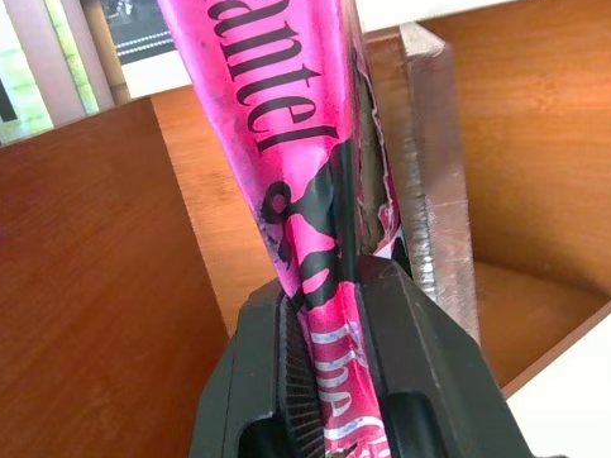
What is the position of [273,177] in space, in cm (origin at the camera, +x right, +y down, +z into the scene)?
(-0.5, -0.8, 7.5)

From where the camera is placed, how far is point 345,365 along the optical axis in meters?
0.088

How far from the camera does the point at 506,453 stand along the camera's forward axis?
5.9 centimetres

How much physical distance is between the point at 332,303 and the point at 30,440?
0.601 ft

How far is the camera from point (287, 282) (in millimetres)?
82

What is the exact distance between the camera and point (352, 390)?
0.295 feet

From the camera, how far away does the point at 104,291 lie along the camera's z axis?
25.6 cm

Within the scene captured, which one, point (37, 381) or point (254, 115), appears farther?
point (37, 381)

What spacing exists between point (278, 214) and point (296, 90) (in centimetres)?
1.8

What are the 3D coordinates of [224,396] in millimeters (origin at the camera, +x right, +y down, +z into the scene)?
(-11, 24, 68)

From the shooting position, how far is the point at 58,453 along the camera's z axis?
0.690 feet

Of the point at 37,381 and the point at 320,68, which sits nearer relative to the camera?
the point at 320,68

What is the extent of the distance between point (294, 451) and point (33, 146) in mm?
188

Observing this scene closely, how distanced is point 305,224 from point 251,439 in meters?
0.032

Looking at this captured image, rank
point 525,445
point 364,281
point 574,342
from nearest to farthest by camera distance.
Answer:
point 525,445 < point 364,281 < point 574,342

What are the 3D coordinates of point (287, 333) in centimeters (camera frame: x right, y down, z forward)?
(-0.3, 1.6, 7.7)

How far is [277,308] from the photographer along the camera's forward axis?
0.082 meters

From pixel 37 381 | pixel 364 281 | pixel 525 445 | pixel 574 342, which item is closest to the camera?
pixel 525 445

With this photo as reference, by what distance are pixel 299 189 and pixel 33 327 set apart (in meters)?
0.180

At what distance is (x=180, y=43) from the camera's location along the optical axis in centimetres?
6.9

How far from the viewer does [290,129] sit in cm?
7.4

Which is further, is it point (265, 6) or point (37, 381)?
point (37, 381)

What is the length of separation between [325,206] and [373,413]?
0.042 metres
